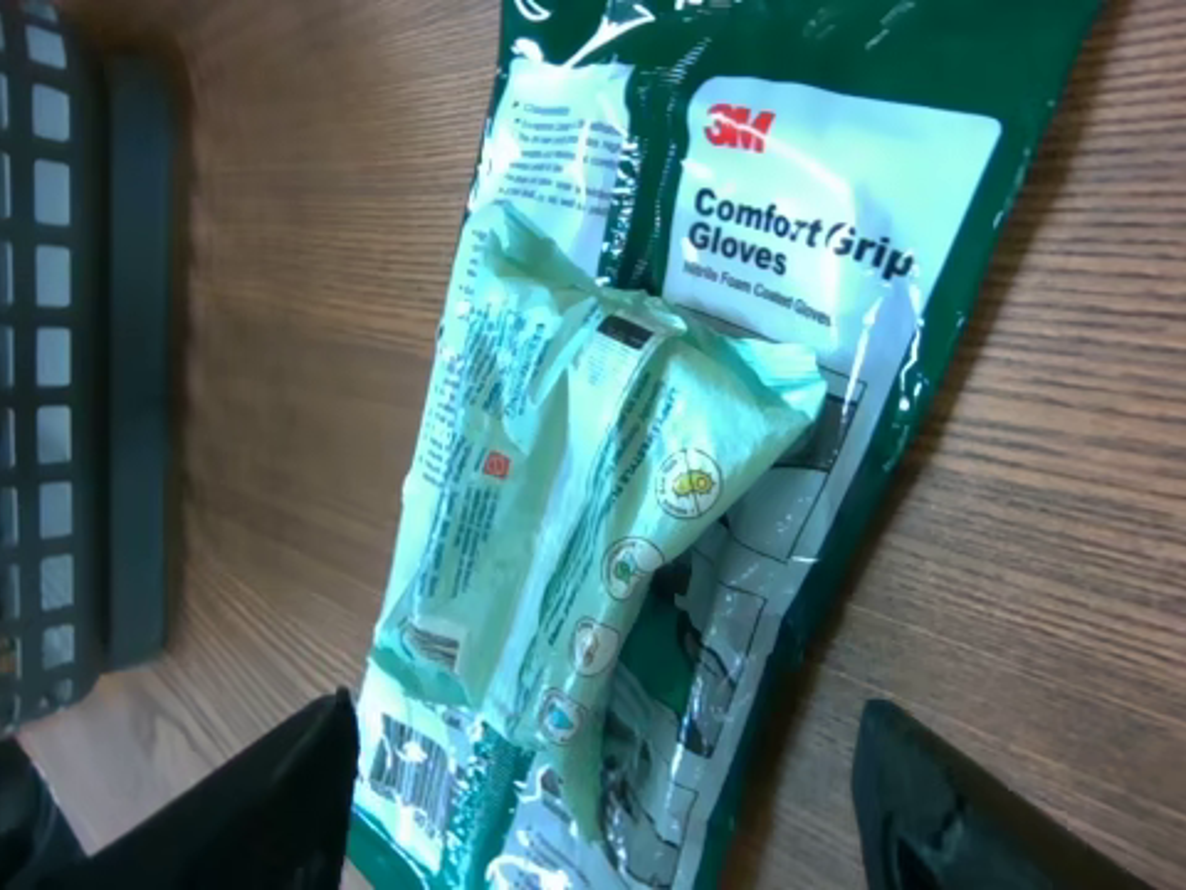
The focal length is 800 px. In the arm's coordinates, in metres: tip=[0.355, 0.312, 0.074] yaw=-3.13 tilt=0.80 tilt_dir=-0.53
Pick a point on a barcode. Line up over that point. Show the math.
Barcode: at (411, 779)
Spot straight below the gripper: (886, 606)
Offset right in the image ≈ -0.143 m
Offset up in the image ≈ -0.077 m
Image right, in the arm's axes = (cos(yaw), sin(yaw)) = (cos(-3.13), sin(-3.13)) = (-1.000, -0.012)
Image up, in the arm's axes = (-sin(yaw), cos(yaw)) = (0.012, -1.000)
Move = offset right × image right + offset up × image up = -0.143 × (-1.000, -0.012) + (-0.077) × (0.012, -1.000) = (0.142, 0.079) m
Target = tip + move = (0.355, 0.312) + (0.142, 0.079) = (0.497, 0.391) m
Length of the move = √(0.142² + 0.079²) = 0.162 m
Lined up before the move (within 0.02 m)? 0.162 ≥ 0.02, so no
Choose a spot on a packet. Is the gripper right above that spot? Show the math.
Packet: at (616, 416)
Spot straight below the gripper: (886, 606)
Offset right in the image ≈ -0.036 m
Offset up in the image ≈ 0.037 m
Image right, in the arm's axes = (cos(yaw), sin(yaw)) = (cos(-3.13), sin(-3.13)) = (-1.000, -0.012)
Image up, in the arm's axes = (-sin(yaw), cos(yaw)) = (0.012, -1.000)
Move = offset right × image right + offset up × image up = -0.036 × (-1.000, -0.012) + 0.037 × (0.012, -1.000) = (0.036, -0.037) m
Target = tip + move = (0.355, 0.312) + (0.036, -0.037) = (0.391, 0.275) m
Length of the move = √(0.036² + (-0.037)²) = 0.052 m
Lined up (within 0.02 m)? 0.052 ≥ 0.02, so no
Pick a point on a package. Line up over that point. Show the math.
Package: at (757, 152)
Spot straight below the gripper: (886, 606)
Offset right in the image ≈ -0.020 m
Offset up in the image ≈ 0.088 m
Image right, in the arm's axes = (cos(yaw), sin(yaw)) = (cos(-3.13), sin(-3.13)) = (-1.000, -0.012)
Image up, in the arm's axes = (-sin(yaw), cos(yaw)) = (0.012, -1.000)
Move = offset right × image right + offset up × image up = -0.020 × (-1.000, -0.012) + 0.088 × (0.012, -1.000) = (0.021, -0.088) m
Target = tip + move = (0.355, 0.312) + (0.021, -0.088) = (0.376, 0.224) m
Length of the move = √(0.021² + (-0.088)²) = 0.090 m
Lined up before the move (within 0.02 m)? 0.090 ≥ 0.02, so no
